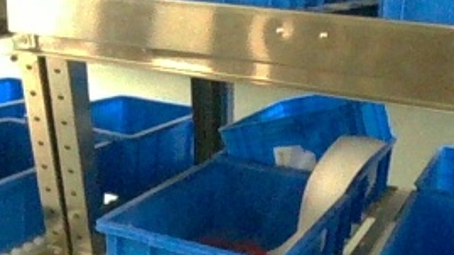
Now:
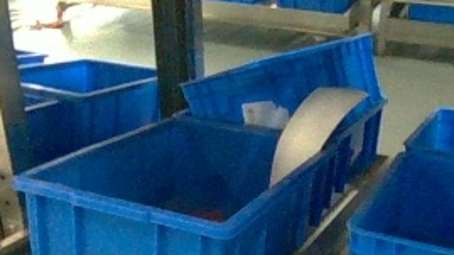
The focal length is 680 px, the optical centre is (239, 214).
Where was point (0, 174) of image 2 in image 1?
[75, 213]
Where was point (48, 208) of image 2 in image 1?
[125, 247]
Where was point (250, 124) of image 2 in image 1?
[281, 165]
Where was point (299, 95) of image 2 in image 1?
[324, 141]
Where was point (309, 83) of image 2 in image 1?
[333, 131]
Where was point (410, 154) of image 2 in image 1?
[420, 194]
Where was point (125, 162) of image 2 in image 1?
[178, 202]
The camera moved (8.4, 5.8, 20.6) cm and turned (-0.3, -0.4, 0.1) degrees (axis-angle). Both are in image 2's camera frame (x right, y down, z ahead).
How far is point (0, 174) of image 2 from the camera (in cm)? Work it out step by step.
Match in image 1: (75, 213)
Lens distortion: small
Corrected for the turn = (75, 213) rotated by (0.3, 0.4, -0.1) degrees = (80, 210)
Shift in x = 80 - 0 = 80 px
Pixels from centre = 80 - 239 = -159 px
Depth = (focal length * move right - pixels from centre * move ahead) / shift = (680 * 8.4 - (-159) * 20.6) / 80 = (5712 - (-3275.4)) / 80 = 8987.4 / 80 = 112.3 cm
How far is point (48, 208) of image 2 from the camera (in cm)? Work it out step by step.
Match in image 1: (125, 247)
Lens distortion: small
Corrected for the turn = (125, 247) rotated by (0.3, 0.4, -0.1) degrees = (130, 244)
Shift in x = 130 - 48 = 82 px
Pixels from centre = 130 - 239 = -109 px
Depth = (focal length * move right - pixels from centre * move ahead) / shift = (680 * 8.4 - (-109) * 20.6) / 82 = (5712 - (-2245.4)) / 82 = 7957.4 / 82 = 97.0 cm
